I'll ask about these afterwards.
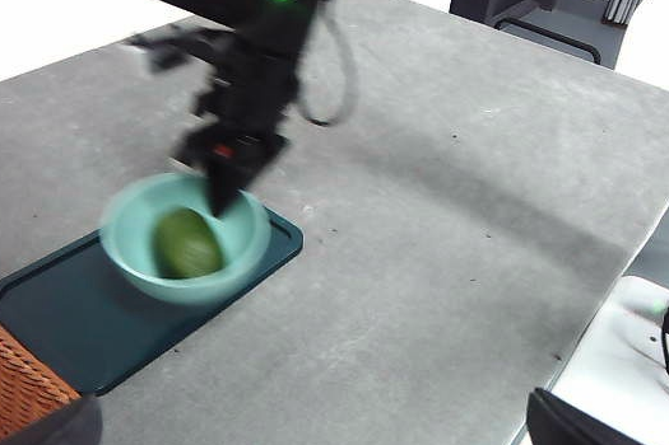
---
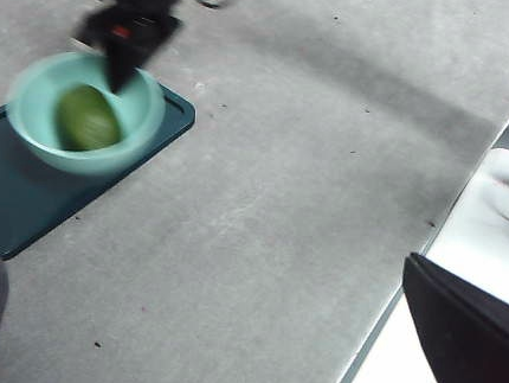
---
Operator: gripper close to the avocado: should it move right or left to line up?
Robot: Left.
